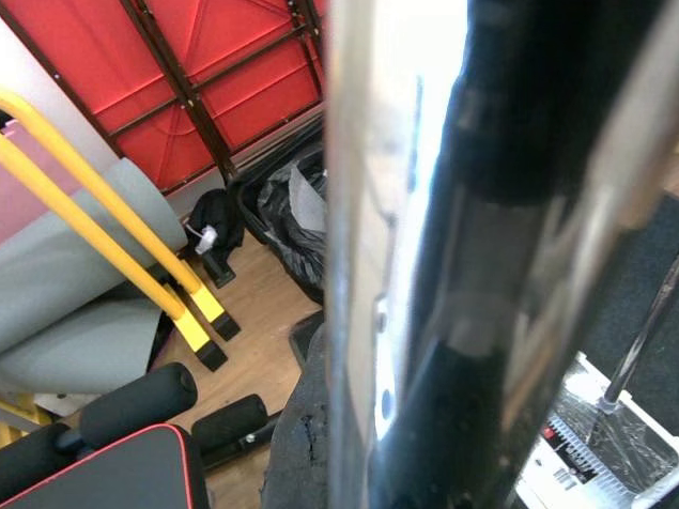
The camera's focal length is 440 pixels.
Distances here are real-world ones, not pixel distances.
distance from pixel (65, 49) to pixel (465, 83) = 1.17 metres
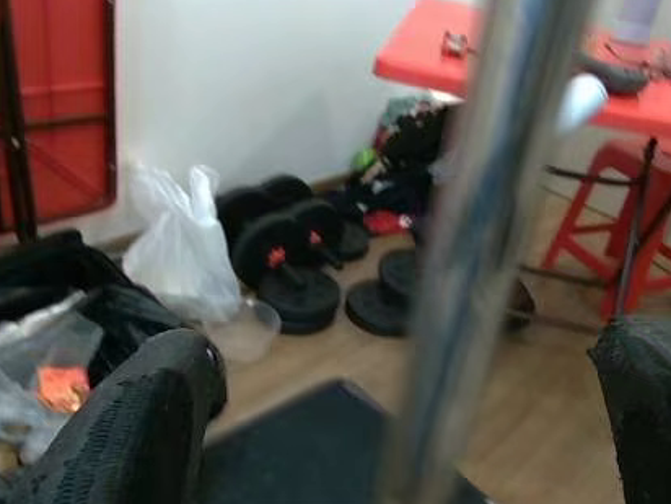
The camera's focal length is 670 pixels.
distance from pixel (194, 380) to pixel (627, 80) = 1.15 metres
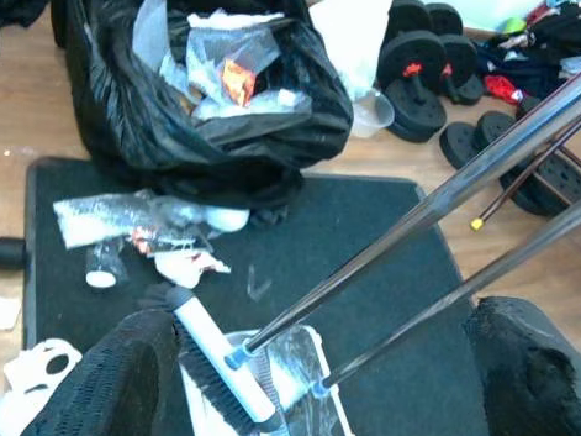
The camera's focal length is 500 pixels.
distance from pixel (33, 174) to pixel (333, 425) = 0.69 metres
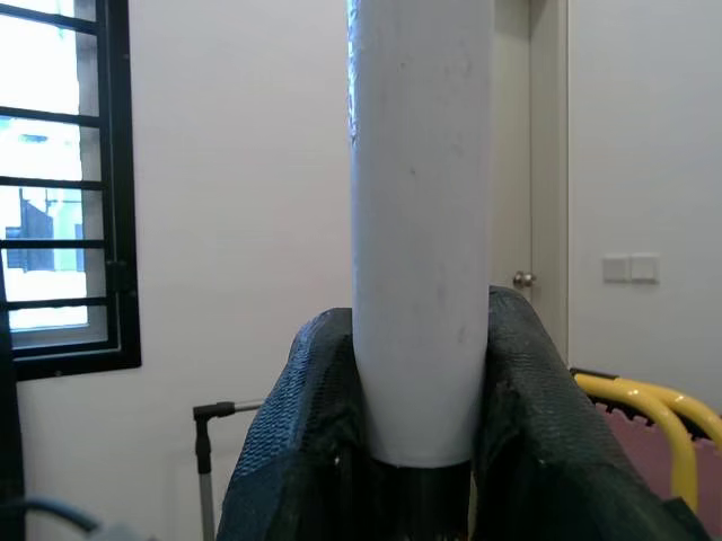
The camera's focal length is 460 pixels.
distance from pixel (117, 140) to pixel (381, 244) = 1.00 metres
